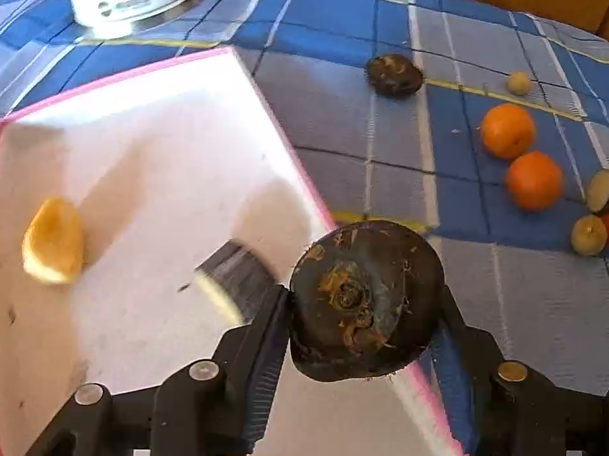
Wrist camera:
- Confirm or deny: the dark brown round fruit seen at column 367, row 286 is wider than 60 millimetres.
- no
- Could you work out the distance between the yellow fruit wedge seen at column 53, row 243 and the dark brown round fruit seen at column 367, row 286, in mm?
- 155 millimetres
- Which is at less depth: the pink-rimmed white tray seen at column 174, row 158 or the yellow fruit wedge seen at column 53, row 243?
- the yellow fruit wedge
